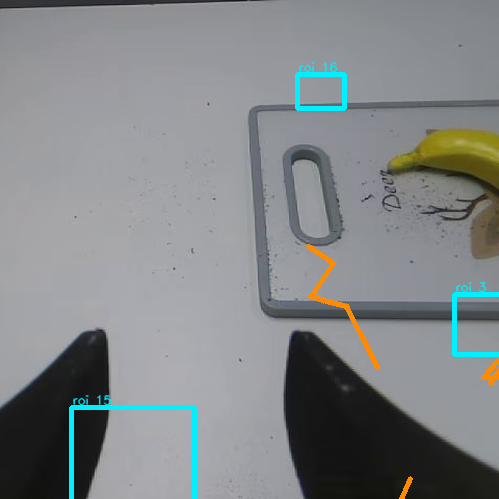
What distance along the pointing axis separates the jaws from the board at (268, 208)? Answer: approximately 30.3cm
